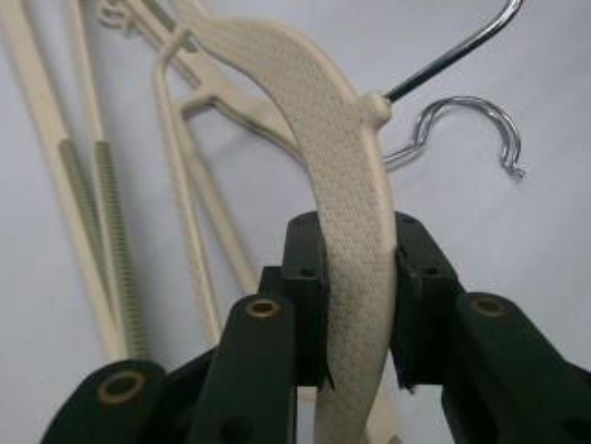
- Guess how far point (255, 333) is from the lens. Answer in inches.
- 2.5 inches from the camera.
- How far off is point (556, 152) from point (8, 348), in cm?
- Straight line: 26.2 centimetres.
